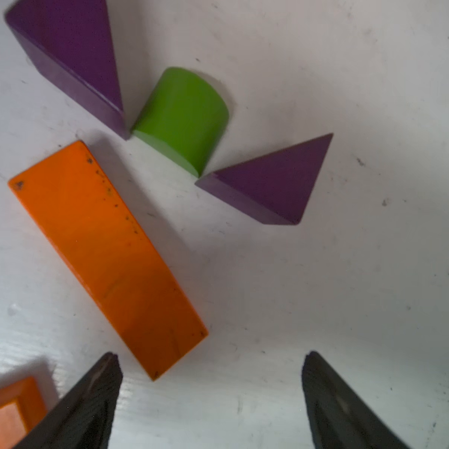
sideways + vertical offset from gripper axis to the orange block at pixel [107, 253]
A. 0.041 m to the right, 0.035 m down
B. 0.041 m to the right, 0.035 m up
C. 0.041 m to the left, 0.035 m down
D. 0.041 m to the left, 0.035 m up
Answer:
D
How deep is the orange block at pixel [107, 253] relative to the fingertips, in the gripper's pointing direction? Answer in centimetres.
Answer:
1.8 cm.
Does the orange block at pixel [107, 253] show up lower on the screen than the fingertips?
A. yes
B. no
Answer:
B
